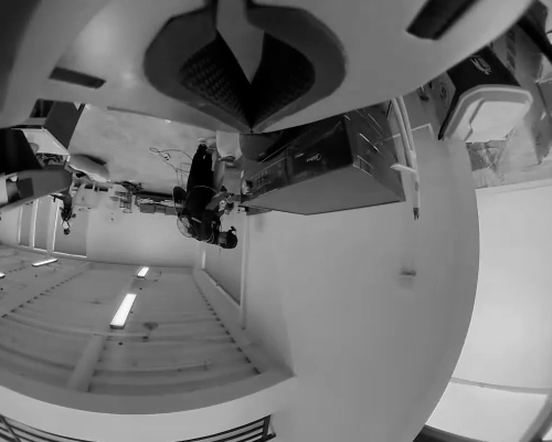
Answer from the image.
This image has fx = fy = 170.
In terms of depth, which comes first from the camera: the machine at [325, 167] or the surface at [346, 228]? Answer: The machine at [325, 167].
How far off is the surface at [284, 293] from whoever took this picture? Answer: Roughly 1.61 m.
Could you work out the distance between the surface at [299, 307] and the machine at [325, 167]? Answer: Roughly 1.36 m.
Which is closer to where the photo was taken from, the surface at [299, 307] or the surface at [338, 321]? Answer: The surface at [338, 321].
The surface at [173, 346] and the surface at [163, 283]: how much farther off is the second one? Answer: Roughly 2.27 m.
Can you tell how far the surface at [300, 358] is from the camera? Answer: Roughly 1.29 m.
